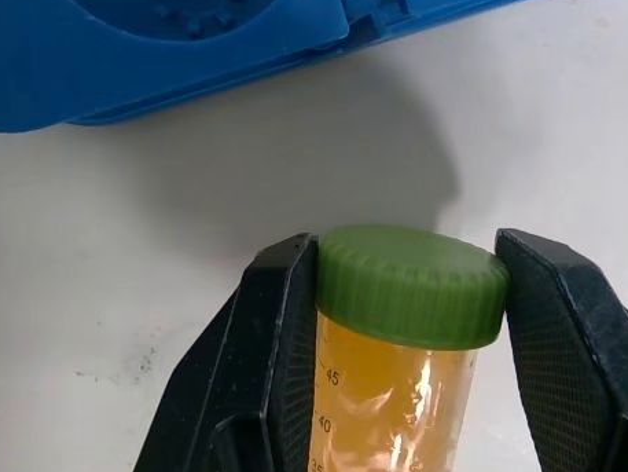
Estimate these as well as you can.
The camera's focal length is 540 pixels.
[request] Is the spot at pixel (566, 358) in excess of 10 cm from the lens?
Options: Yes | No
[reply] No
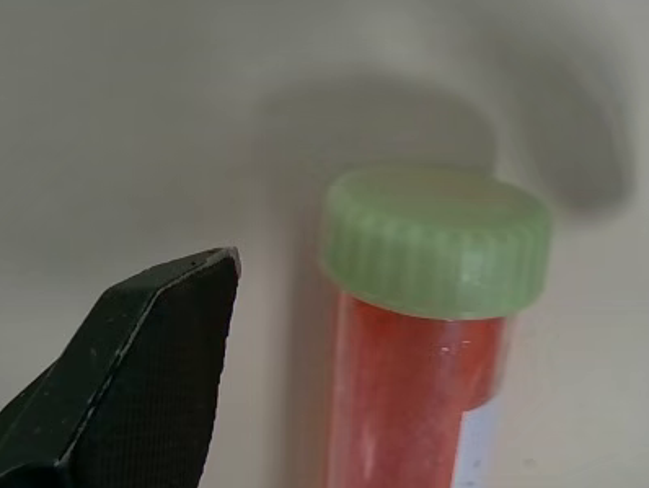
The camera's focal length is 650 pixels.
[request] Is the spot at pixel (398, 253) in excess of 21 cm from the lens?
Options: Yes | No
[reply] No
